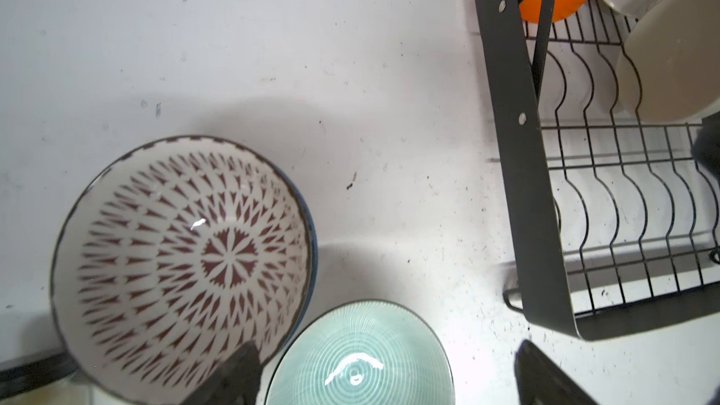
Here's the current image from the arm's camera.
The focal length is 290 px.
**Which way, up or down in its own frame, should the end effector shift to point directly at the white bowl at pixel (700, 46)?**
up

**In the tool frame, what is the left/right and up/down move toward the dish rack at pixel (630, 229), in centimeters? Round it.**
26cm right, 8cm down

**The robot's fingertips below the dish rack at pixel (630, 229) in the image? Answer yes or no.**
yes

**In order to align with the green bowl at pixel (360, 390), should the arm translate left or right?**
left

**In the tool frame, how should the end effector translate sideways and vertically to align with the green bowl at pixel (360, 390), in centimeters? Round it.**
2cm left, 14cm down

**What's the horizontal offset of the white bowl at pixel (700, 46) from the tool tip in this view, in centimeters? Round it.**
29cm right

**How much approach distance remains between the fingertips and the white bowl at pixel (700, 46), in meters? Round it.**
0.22m

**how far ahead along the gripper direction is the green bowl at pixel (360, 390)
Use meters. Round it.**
0.07m

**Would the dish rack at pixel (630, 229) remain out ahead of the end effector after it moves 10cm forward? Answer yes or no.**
yes

